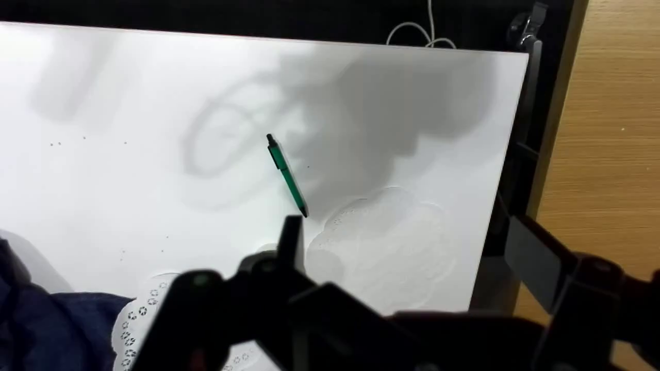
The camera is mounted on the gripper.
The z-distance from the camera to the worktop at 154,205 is 55.0 cm.
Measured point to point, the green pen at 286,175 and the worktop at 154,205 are 19.8 cm apart.
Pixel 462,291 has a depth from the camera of 69.1 cm.
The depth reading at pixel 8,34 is 43.8 cm.
